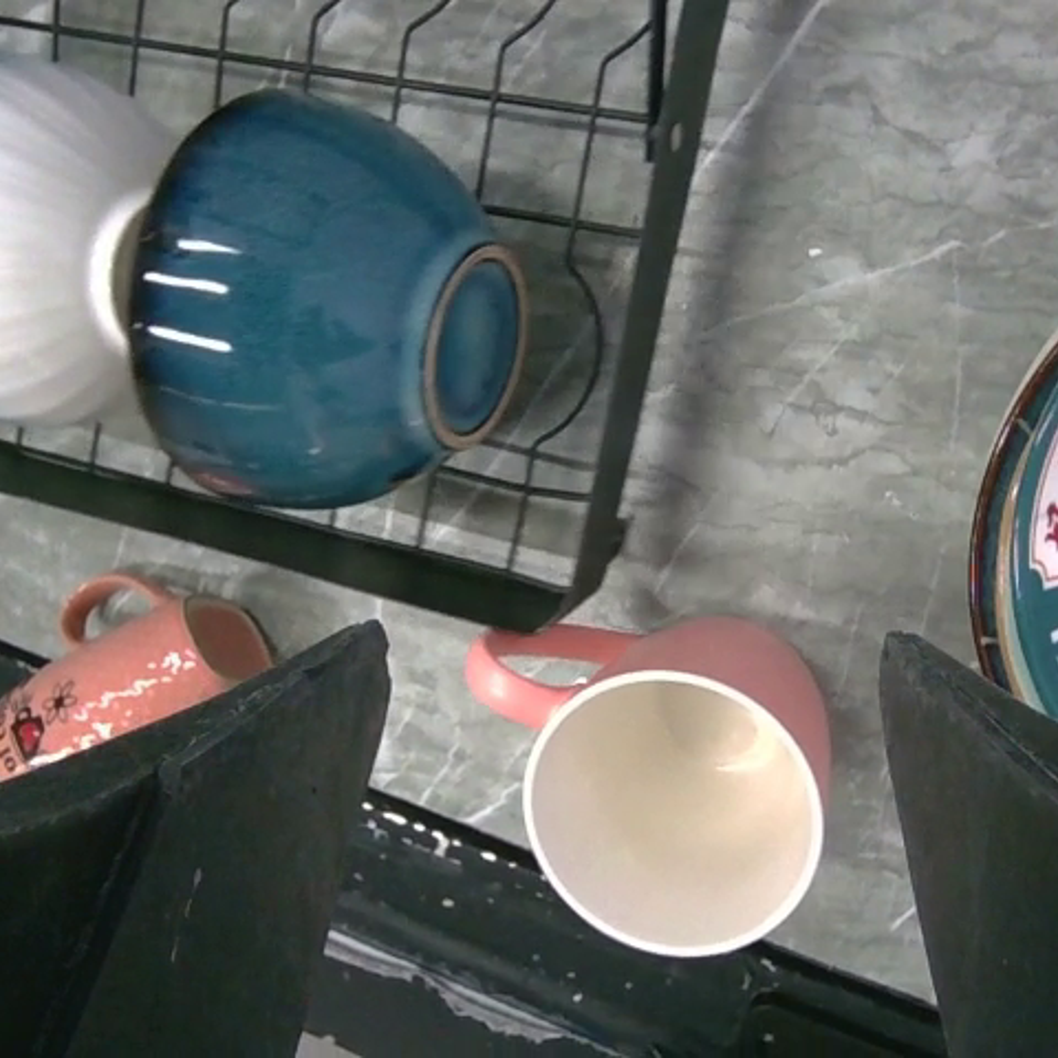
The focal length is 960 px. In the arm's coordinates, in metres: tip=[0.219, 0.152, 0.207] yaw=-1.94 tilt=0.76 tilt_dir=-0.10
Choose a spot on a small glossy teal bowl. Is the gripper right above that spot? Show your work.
Small glossy teal bowl: at (327, 285)
Where the gripper would land: (792, 500)
Gap right in the image ≈ -0.102 m
Gap up in the image ≈ 0.066 m
Image right, in the arm's axes = (cos(yaw), sin(yaw)) = (cos(-1.94), sin(-1.94)) = (-0.361, -0.933)
Image up, in the arm's axes = (-sin(yaw), cos(yaw)) = (0.933, -0.361)
Move = gap right × image right + gap up × image up = -0.102 × (-0.361, -0.933) + 0.066 × (0.933, -0.361) = (0.098, 0.071) m
New position = tip + move = (0.219, 0.152) + (0.098, 0.071) = (0.317, 0.223) m
Distance to move = √(0.098² + 0.071²) = 0.121 m
Lined up (within 0.02 m)? 0.121 ≥ 0.02, so no
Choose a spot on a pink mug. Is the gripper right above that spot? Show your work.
Pink mug: at (677, 772)
Where the gripper would land: (792, 500)
Gap right in the image ≈ -0.032 m
Gap up in the image ≈ -0.089 m
Image right, in the arm's axes = (cos(yaw), sin(yaw)) = (cos(-1.94), sin(-1.94)) = (-0.361, -0.933)
Image up, in the arm's axes = (-sin(yaw), cos(yaw)) = (0.933, -0.361)
Move = gap right × image right + gap up × image up = -0.032 × (-0.361, -0.933) + (-0.089) × (0.933, -0.361) = (-0.071, 0.062) m
New position = tip + move = (0.219, 0.152) + (-0.071, 0.062) = (0.148, 0.214) m
Distance to move = √((-0.071)² + 0.062²) = 0.094 m
Lined up (within 0.02 m)? 0.094 ≥ 0.02, so no
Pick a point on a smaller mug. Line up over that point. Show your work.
Smaller mug: at (184, 651)
Where the gripper would land: (792, 500)
Gap right in the image ≈ -0.216 m
Gap up in the image ≈ -0.055 m
Image right, in the arm's axes = (cos(yaw), sin(yaw)) = (cos(-1.94), sin(-1.94)) = (-0.361, -0.933)
Image up, in the arm's axes = (-sin(yaw), cos(yaw)) = (0.933, -0.361)
Move = gap right × image right + gap up × image up = -0.216 × (-0.361, -0.933) + (-0.055) × (0.933, -0.361) = (0.027, 0.221) m
New position = tip + move = (0.219, 0.152) + (0.027, 0.221) = (0.246, 0.373) m
Distance to move = √(0.027² + 0.221²) = 0.223 m
Lined up before moving (within 0.02 m)? 0.223 ≥ 0.02, so no
